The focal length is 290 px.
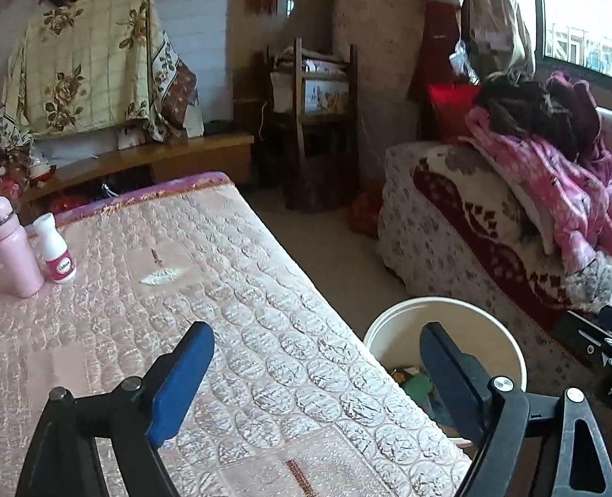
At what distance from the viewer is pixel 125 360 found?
0.809 feet

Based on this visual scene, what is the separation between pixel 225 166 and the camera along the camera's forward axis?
4.635 ft

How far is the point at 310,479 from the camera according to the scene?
0.165m

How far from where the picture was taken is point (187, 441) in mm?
185

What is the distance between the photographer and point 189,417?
0.205 metres

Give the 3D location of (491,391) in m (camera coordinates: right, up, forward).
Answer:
(0.054, -0.042, 0.063)

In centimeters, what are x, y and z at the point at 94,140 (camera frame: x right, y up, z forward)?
(-121.5, 61.3, 122.4)

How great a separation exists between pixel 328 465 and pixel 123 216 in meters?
0.596

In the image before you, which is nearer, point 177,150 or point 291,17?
point 177,150

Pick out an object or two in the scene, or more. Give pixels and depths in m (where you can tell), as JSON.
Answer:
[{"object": "pink bottle", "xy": [14, 249]}, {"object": "quilted pink mattress", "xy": [128, 324], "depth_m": 0.289}, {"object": "pink label", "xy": [62, 268]}]

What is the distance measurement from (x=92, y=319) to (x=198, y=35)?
64.98 inches

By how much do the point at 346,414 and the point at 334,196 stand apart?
1381 millimetres

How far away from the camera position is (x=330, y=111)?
139.1 cm

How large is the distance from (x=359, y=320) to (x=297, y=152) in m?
0.860

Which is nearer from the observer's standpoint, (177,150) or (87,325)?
(87,325)

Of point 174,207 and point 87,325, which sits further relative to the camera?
point 174,207

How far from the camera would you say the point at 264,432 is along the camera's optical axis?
200 millimetres

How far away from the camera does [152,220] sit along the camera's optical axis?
512 mm
